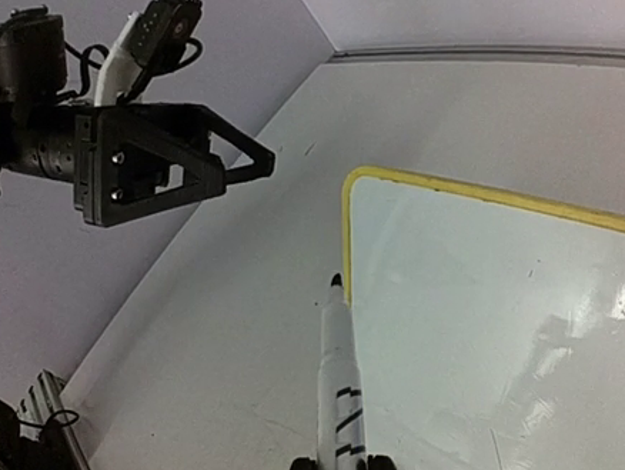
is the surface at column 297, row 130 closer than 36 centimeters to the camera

no

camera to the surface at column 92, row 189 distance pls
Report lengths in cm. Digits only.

26.2

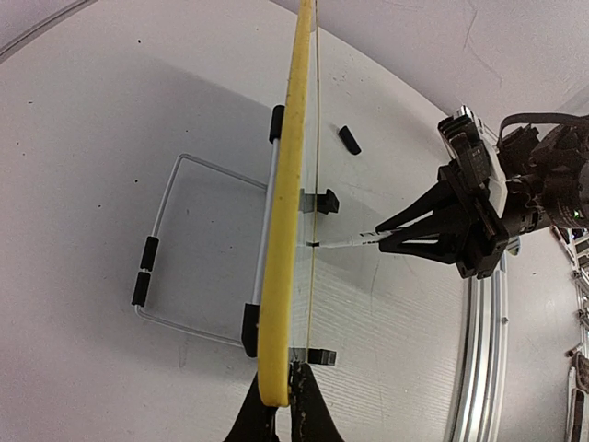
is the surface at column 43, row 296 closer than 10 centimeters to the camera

no

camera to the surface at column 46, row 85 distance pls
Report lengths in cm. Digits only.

26.9

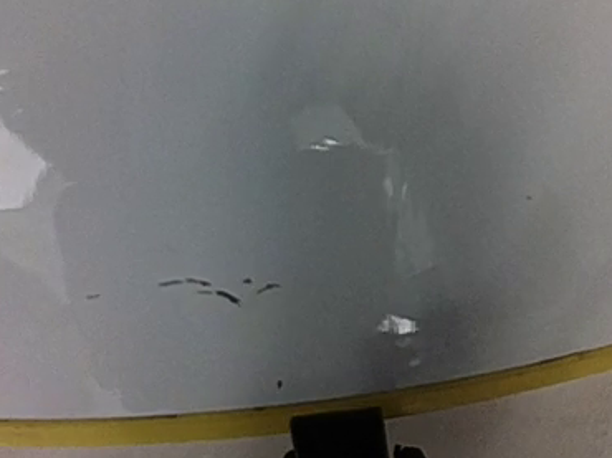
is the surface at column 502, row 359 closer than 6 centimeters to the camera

no

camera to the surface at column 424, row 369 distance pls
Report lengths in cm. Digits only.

10.5

